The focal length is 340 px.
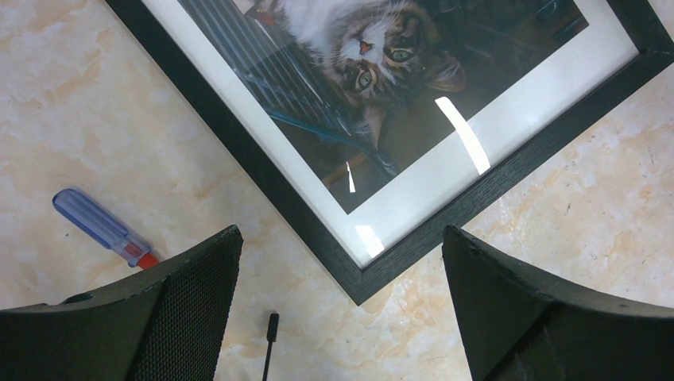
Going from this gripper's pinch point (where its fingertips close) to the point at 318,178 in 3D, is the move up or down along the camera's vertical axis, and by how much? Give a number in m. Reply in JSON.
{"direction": "up", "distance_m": 0.030}

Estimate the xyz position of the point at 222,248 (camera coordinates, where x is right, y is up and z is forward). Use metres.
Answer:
(-0.043, -0.021, 0.124)

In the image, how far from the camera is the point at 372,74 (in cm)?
28.2

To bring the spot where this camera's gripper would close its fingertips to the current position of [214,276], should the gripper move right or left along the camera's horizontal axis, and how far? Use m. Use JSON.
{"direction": "left", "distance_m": 0.044}

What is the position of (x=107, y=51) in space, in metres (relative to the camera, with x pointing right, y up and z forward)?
(-0.188, 0.111, 0.271)

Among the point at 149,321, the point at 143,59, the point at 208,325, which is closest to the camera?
the point at 149,321

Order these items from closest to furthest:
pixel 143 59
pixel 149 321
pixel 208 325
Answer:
pixel 149 321
pixel 208 325
pixel 143 59

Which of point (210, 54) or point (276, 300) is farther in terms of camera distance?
point (276, 300)

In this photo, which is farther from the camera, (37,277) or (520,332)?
(37,277)

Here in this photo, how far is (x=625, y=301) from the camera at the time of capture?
7.6 centimetres

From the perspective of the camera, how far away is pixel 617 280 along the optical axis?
0.310 meters

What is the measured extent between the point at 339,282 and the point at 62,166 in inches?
9.79

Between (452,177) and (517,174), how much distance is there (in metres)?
0.057

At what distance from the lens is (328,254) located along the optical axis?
0.294 metres

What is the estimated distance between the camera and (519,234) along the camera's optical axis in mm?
301

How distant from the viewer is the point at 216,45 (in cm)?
27.4

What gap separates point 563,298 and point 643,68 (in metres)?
0.322

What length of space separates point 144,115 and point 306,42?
14.5 centimetres

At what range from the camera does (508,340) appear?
0.292 ft

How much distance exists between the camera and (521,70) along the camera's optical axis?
28.4 centimetres

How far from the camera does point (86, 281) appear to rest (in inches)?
11.32

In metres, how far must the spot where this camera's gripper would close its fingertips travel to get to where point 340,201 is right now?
0.142

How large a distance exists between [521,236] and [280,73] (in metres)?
0.250

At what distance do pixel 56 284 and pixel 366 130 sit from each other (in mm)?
291

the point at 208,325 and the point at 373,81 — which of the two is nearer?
the point at 208,325

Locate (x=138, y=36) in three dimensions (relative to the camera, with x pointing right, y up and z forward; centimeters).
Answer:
(-16.3, 12.2, 27.1)

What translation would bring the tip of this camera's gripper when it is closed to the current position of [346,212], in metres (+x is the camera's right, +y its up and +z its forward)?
(0.004, 0.001, 0.143)
